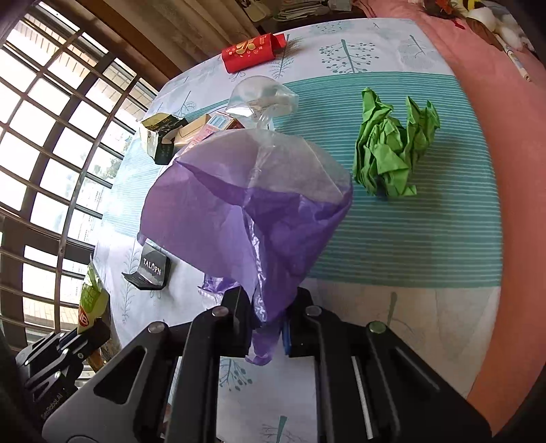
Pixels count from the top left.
camera depth of the spot at (413, 244) = 0.12 meters
depth reading for the spot at (245, 364) = 0.15 meters
3D distance between the spot at (315, 166) and the spot at (413, 244) = 0.10 meters
the spot at (315, 166) distance to camera = 0.10 meters
